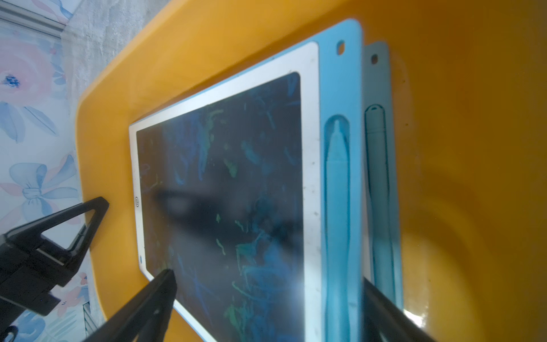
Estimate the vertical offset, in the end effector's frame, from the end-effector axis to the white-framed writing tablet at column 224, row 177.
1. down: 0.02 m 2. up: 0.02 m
2. up: 0.02 m
